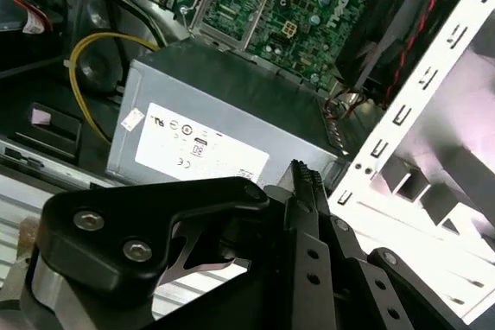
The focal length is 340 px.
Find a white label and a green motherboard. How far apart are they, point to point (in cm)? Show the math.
White label: at (179, 147), depth ≈ 21.7 cm
Green motherboard: at (300, 34), depth ≈ 30.9 cm
Difference across the image ≈ 14.4 cm
Depth difference = 30.9 − 21.7 = 9.2 cm
Distance = √(difference across the image² + depth difference²) = √(14.4² + 9.2²) = 17.1 cm
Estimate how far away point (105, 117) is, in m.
0.322
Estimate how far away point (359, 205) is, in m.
0.419
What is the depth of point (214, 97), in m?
0.201
